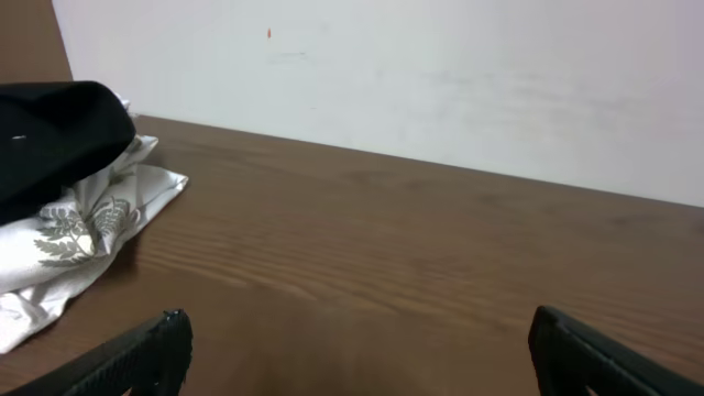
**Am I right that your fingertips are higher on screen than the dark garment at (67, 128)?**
No.

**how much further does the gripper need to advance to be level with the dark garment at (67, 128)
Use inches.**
8.1 in in the pointing direction.

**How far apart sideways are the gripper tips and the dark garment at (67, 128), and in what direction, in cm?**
About 22.9 cm left.

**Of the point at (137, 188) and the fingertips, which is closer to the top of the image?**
The point at (137, 188) is closer to the top edge than the fingertips.

